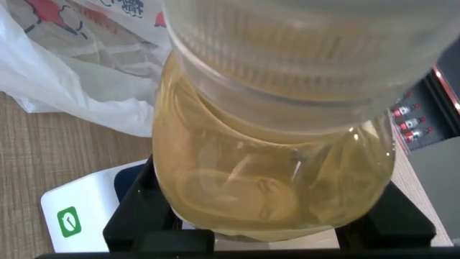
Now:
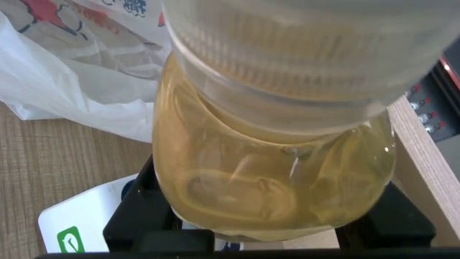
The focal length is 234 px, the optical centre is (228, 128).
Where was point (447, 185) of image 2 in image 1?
[412, 185]
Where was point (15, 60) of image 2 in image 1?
[26, 63]
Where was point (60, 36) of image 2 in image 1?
[61, 35]
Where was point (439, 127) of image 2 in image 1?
[428, 132]
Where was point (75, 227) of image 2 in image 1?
[73, 207]
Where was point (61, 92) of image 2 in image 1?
[64, 91]
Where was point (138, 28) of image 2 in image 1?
[135, 28]
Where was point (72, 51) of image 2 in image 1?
[73, 50]
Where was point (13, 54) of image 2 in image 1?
[25, 57]
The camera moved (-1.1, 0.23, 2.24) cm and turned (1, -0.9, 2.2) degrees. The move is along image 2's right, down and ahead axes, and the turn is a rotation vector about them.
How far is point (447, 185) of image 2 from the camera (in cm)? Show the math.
Match in image 1: (412, 185)
Lens distortion: small
With the camera's turn undone = (412, 185) rotated by (-1, 0.9, -2.2) degrees = (421, 183)
Shift in x = 421 - 447 = -26 px
Pixels from centre = 421 - 228 = 193 px
Depth = (focal length × move right - pixels from centre × move ahead) / shift = (234 × (-1.1) - 193 × 2.24) / (-26) = (-257.4 - 432.32) / (-26) = -689.72 / (-26) = 26.5 cm
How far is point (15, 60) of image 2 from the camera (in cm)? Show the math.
Match in image 1: (26, 63)
Lens distortion: small
With the camera's turn undone = (26, 63) rotated by (-1, 0.9, -2.2) degrees = (31, 76)
Shift in x = 31 - 15 = 16 px
Pixels from centre = 31 - 228 = -197 px
Depth = (focal length × move right - pixels from centre × move ahead) / shift = (234 × (-1.1) - (-197) × 2.24) / 16 = (-257.4 - (-441.28)) / 16 = 183.88 / 16 = 11.5 cm
